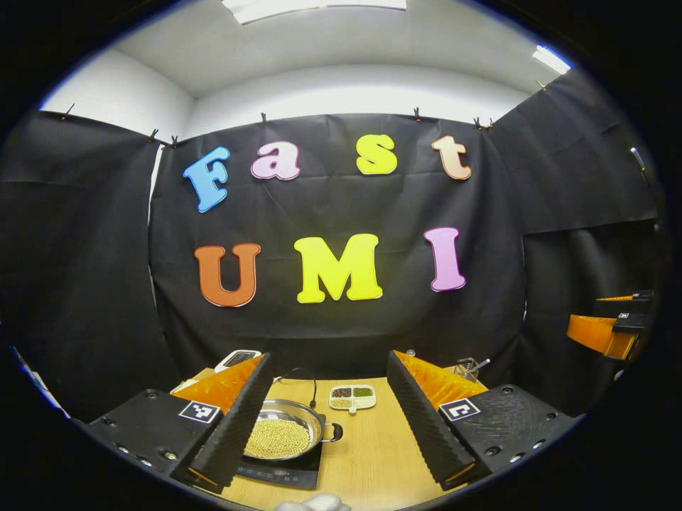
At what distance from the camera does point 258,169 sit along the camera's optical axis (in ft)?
3.009

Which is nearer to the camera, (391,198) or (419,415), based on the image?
(419,415)

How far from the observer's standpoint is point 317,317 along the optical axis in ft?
2.842

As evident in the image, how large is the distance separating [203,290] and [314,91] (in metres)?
1.475

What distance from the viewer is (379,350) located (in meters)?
0.846

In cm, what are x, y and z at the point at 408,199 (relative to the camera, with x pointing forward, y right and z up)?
(91.5, 28.8, 27.0)

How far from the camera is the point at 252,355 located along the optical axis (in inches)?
27.42

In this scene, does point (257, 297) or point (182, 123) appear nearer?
point (257, 297)

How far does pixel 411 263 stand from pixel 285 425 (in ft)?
2.592

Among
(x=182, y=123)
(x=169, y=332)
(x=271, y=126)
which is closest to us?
(x=169, y=332)

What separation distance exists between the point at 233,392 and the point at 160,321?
1.092m

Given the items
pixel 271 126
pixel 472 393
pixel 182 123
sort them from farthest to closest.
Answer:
pixel 182 123
pixel 271 126
pixel 472 393

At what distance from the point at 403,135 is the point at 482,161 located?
42.5 cm

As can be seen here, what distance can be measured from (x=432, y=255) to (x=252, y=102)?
1552mm

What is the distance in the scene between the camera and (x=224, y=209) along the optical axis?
2.964 feet

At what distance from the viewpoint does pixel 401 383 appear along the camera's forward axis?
109 millimetres

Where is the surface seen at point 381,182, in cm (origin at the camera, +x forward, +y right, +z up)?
(91.6, 17.3, 35.3)

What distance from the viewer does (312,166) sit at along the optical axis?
92.3 cm

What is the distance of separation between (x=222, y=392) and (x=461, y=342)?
1015 mm

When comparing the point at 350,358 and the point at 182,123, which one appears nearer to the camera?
the point at 350,358

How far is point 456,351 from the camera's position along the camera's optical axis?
2.725 feet

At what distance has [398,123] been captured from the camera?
0.930m

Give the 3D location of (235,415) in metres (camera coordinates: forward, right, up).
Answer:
(0.065, -0.044, -0.077)
